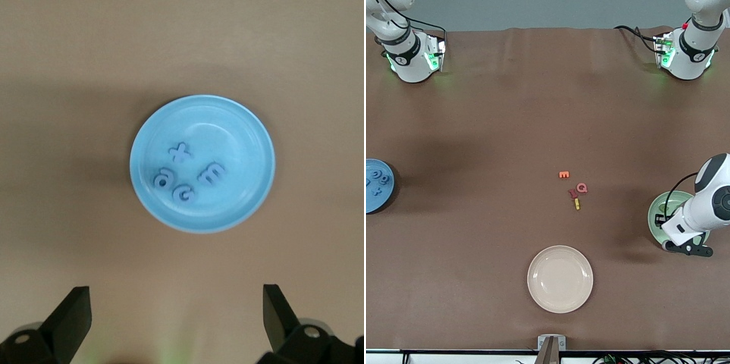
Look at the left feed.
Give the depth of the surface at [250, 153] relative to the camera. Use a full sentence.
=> The surface at [250, 153] appears at a camera distance of 15.6 in.
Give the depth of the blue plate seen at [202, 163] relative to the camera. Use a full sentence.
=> The blue plate seen at [202, 163] appears at a camera distance of 16.1 in.
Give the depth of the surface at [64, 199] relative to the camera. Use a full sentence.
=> The surface at [64, 199] appears at a camera distance of 17.4 in.
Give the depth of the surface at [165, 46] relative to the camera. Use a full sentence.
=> The surface at [165, 46] appears at a camera distance of 14.2 in.
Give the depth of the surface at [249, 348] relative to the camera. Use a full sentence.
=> The surface at [249, 348] appears at a camera distance of 21.6 in.
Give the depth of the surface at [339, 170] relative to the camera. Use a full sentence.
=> The surface at [339, 170] appears at a camera distance of 16.3 in.
